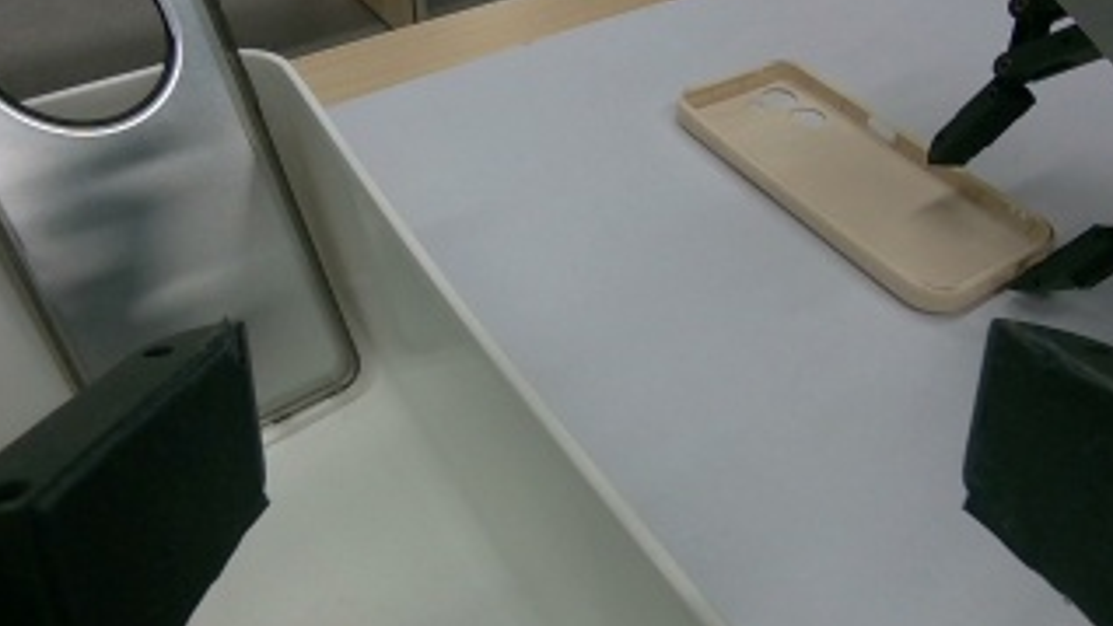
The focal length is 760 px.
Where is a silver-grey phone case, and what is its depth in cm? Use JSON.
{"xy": [141, 215], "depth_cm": 22.5}
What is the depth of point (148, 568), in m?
0.071
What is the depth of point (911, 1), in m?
0.484
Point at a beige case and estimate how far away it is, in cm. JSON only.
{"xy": [932, 232], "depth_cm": 32.4}
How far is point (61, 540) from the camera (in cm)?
5.8
